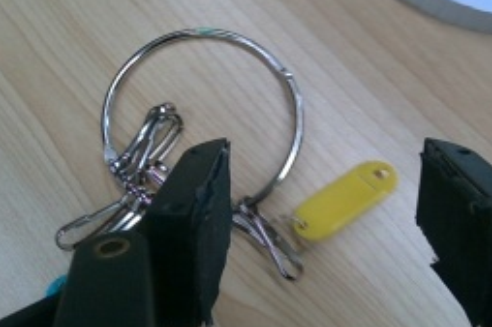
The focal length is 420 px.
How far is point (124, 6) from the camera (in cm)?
19.9
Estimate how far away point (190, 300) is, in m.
0.075
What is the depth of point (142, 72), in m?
0.191
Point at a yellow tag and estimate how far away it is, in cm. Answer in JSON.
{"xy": [345, 200], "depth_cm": 17.1}
